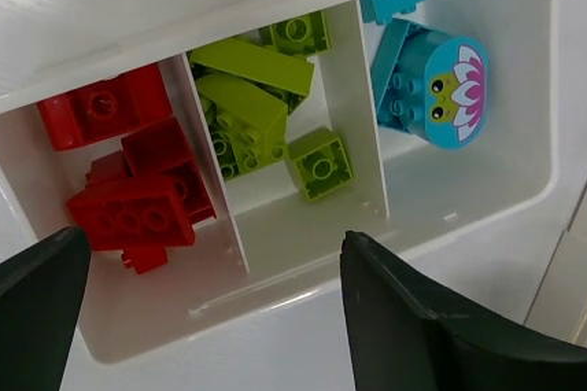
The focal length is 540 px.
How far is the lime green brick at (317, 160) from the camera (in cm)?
33.1
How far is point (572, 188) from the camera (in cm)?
42.2
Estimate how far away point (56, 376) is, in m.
0.13
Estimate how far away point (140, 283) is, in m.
0.30
